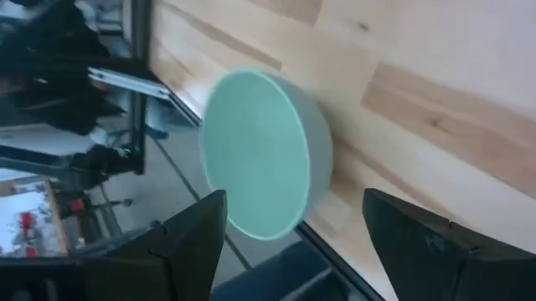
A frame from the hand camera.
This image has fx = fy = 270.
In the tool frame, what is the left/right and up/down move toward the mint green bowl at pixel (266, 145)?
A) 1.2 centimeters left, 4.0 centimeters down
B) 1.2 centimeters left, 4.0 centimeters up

A)

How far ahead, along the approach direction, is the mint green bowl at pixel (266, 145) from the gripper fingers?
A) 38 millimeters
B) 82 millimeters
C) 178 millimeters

C)

